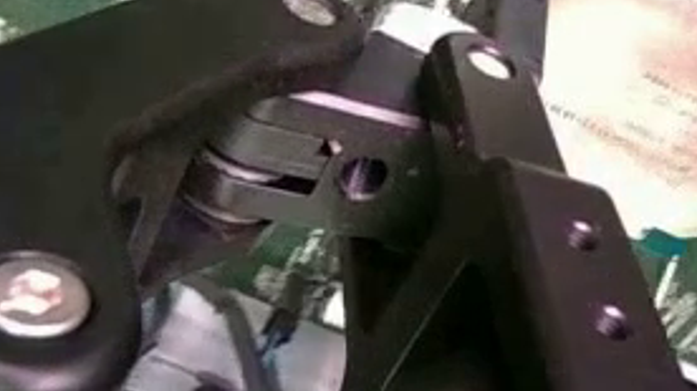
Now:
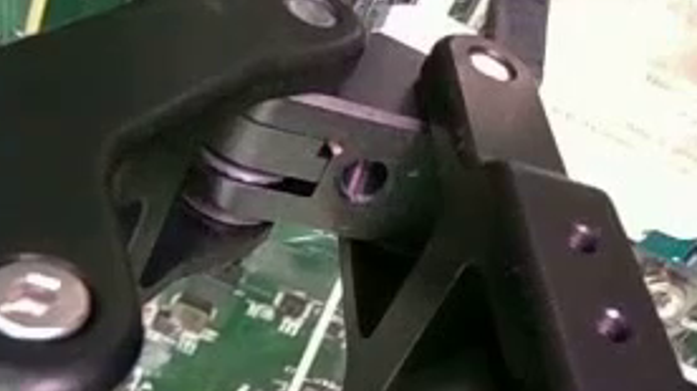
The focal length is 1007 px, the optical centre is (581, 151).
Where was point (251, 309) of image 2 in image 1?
hidden
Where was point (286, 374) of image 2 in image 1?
hidden
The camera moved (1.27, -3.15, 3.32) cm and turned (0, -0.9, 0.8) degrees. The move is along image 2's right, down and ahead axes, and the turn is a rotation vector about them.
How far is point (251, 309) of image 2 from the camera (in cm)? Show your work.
In image 1: hidden, so can't triangulate
Depth ~ 19.4 cm
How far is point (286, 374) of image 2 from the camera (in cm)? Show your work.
In image 1: hidden, so can't triangulate
Depth ~ 20.5 cm
